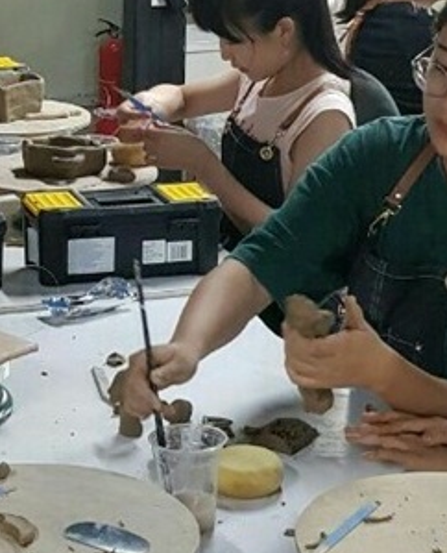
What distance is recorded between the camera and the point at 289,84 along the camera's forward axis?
3.02m

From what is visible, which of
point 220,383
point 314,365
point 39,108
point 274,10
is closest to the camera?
point 314,365

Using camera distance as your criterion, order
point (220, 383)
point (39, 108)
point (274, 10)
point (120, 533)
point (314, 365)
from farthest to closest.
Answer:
point (39, 108), point (274, 10), point (220, 383), point (314, 365), point (120, 533)

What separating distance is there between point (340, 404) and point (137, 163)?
1.12m

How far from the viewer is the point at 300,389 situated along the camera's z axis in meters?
2.16

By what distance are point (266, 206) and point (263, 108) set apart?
0.20 m

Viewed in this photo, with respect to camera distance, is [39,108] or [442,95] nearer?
[442,95]

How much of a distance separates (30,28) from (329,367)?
4528 millimetres

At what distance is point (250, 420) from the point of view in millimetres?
2140

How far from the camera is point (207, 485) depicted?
1.81 m

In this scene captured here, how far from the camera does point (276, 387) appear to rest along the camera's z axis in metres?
2.26

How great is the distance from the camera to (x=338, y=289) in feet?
7.59

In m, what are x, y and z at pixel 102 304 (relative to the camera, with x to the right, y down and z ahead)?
(-0.21, 0.05, 2.61)

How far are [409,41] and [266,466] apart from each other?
7.01 ft

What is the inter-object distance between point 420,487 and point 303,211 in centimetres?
58

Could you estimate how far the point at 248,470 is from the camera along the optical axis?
189cm

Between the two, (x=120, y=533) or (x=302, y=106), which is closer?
(x=120, y=533)

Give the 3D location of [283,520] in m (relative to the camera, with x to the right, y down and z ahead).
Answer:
(0.07, 0.30, 1.85)

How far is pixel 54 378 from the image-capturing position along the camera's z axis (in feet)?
7.46

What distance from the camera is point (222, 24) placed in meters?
2.93

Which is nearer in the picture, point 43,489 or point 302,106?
point 43,489

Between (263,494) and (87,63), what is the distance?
15.1 ft

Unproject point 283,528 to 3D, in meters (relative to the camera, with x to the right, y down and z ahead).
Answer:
(0.07, 0.30, 1.83)
